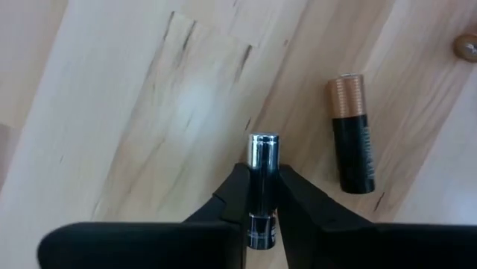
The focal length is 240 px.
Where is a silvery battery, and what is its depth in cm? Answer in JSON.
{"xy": [262, 152], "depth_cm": 9.1}
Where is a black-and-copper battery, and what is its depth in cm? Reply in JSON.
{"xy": [350, 134], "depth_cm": 8.9}
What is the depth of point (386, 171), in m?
0.10
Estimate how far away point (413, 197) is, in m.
0.10
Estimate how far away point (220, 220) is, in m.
0.06
